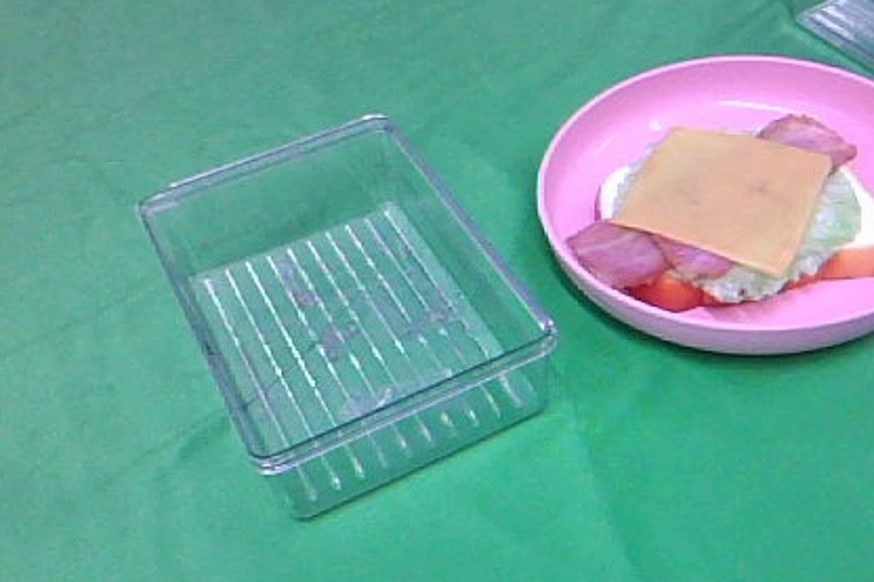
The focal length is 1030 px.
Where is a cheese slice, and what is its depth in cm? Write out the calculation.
Location: (727, 194)
Edge pixels: (643, 162), (810, 219)
Span in the image = sqrt((810 - 643)^2 + (219 - 162)^2) = 176 px
True span: about 8.9 cm
Distance from the camera = focal length * true span / span in the image = 1030 * 8.9 / 176 = 52.1 cm
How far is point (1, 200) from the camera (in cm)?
59.0
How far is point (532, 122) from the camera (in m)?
0.607
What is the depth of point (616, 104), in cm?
56.5
